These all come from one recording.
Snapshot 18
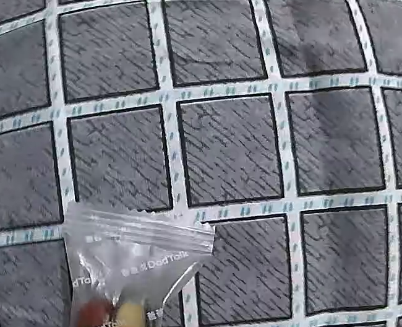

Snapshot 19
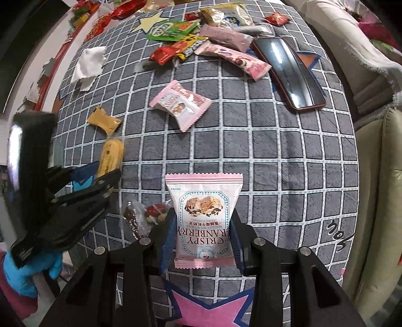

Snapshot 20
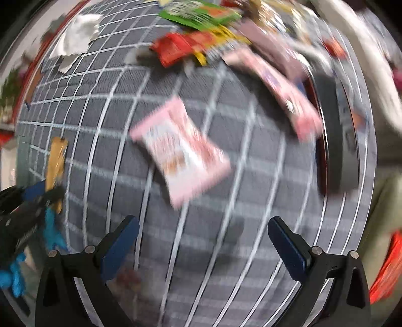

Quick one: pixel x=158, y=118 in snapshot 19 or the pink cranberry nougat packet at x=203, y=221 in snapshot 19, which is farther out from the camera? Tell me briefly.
Pixel x=158, y=118 in snapshot 19, I'd say.

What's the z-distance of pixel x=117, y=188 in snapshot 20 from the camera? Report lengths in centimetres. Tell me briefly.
Estimated at 16.6cm.

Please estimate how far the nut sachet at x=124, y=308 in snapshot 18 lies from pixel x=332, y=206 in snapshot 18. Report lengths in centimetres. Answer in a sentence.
I'd say 9.9cm.

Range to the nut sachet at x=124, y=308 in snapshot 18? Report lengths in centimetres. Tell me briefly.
Roughly 14.8cm.

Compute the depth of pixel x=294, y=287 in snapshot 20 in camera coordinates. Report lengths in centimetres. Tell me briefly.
Roughly 16.0cm from the viewpoint.

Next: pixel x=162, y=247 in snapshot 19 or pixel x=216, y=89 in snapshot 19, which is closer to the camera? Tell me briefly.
Pixel x=162, y=247 in snapshot 19, by the look of it.

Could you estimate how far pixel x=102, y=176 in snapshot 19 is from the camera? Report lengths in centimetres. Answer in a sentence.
It's about 16.1cm away.

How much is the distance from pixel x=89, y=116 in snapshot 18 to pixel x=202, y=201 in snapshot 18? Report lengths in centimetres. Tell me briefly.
Around 6.0cm, point to point.

